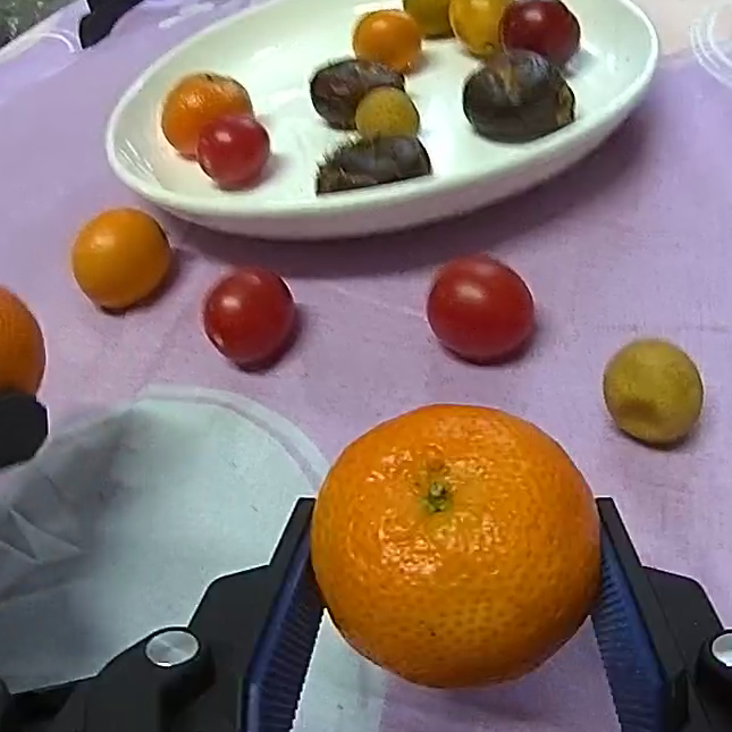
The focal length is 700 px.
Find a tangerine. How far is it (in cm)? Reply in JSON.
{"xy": [456, 527], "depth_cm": 9.1}
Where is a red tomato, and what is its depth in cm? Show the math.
Location: (482, 311)
Edge pixels: (431, 284), (530, 334)
Size in pixels = sqrt((530 - 431)^2 + (334 - 284)^2) = 111 px
Real size ≈ 3.2 cm
Depth = focal length * real size / size in pixels = 700 * 3.2 / 111 = 20.2 cm
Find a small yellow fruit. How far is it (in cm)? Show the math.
Location: (653, 383)
Edge pixels: (653, 339), (653, 445)
Size in pixels = 445 - 339 = 106 px
Real size ≈ 2.7 cm
Depth = focal length * real size / size in pixels = 700 * 2.7 / 106 = 17.8 cm
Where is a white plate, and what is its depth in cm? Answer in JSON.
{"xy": [274, 45], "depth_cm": 37.4}
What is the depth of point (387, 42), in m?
0.322
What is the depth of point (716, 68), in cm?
30.8
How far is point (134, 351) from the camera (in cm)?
23.3
